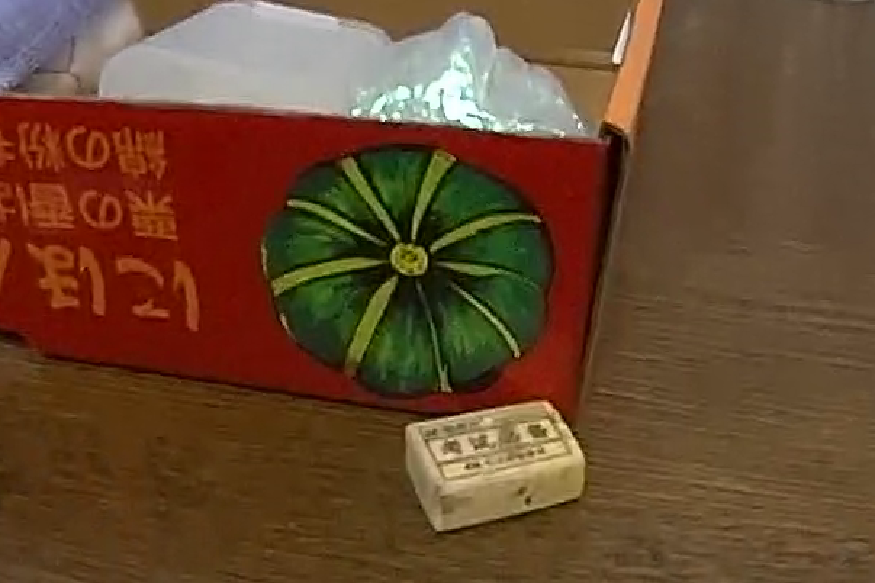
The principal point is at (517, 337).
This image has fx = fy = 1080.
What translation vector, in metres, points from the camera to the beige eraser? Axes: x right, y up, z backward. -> 0.000, -0.018, -0.210
